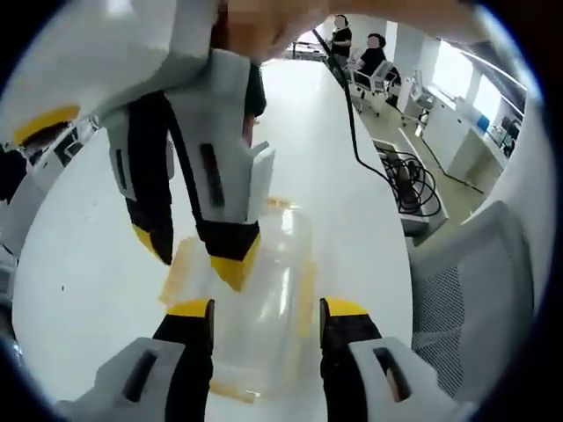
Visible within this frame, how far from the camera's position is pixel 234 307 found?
0.613 ft

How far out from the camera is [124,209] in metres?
0.27

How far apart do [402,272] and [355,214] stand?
0.361ft

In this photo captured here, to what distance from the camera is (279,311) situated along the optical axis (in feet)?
0.60

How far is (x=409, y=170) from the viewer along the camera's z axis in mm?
440

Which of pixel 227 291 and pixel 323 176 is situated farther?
pixel 323 176

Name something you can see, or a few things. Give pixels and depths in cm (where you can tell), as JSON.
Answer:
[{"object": "white table", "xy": [352, 220], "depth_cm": 25.0}, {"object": "clear plastic food container", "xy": [255, 299]}]

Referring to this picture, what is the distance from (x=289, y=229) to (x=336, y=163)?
6.49 inches

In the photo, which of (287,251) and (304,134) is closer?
(287,251)

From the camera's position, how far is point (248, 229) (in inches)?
3.50

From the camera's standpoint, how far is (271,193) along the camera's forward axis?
282 mm

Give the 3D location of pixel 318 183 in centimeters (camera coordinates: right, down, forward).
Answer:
(6.6, -4.7, 29.3)

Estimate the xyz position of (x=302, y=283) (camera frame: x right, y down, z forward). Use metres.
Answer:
(0.029, 0.081, 0.202)

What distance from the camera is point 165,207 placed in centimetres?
10.4

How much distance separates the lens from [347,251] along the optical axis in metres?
0.22

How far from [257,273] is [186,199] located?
0.17 m

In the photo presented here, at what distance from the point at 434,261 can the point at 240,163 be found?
28.1 cm

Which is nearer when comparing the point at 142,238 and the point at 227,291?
the point at 142,238
